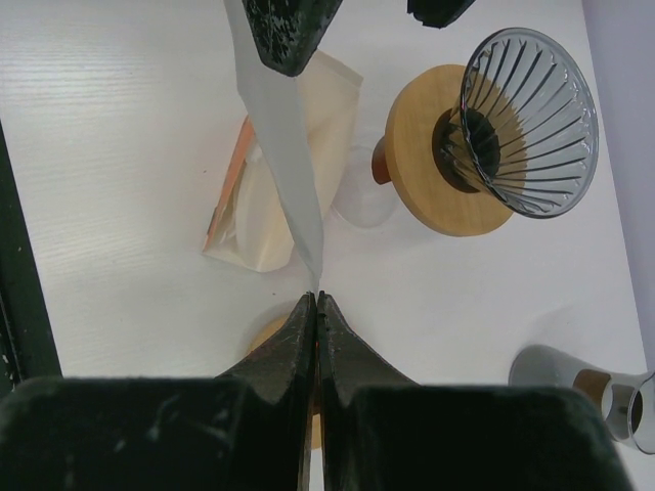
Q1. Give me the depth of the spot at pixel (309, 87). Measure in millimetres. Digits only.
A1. 249

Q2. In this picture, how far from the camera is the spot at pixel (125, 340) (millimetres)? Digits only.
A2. 315

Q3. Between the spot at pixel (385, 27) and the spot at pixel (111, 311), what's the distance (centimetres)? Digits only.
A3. 38.7

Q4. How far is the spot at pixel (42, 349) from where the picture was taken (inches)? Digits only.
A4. 11.6

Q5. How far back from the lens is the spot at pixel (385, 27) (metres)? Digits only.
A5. 0.428

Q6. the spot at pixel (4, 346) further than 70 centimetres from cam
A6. No

